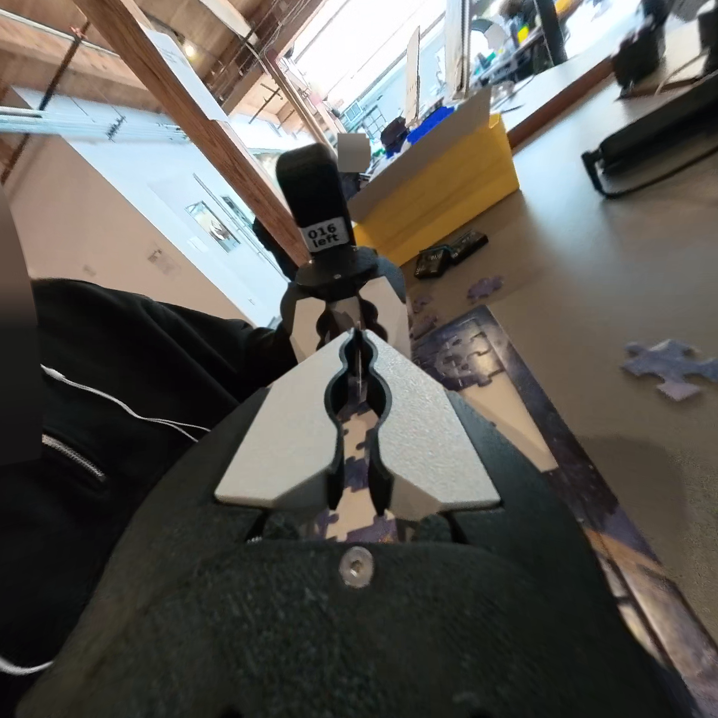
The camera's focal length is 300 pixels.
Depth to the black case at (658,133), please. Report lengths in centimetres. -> 26.9 centimetres
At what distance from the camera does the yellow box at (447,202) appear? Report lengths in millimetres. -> 450 millimetres
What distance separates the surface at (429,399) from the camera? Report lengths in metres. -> 0.091 metres
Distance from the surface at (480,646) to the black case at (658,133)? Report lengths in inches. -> 16.3 inches
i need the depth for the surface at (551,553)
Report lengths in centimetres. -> 5.6 centimetres
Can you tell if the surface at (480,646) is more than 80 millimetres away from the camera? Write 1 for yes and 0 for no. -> 0
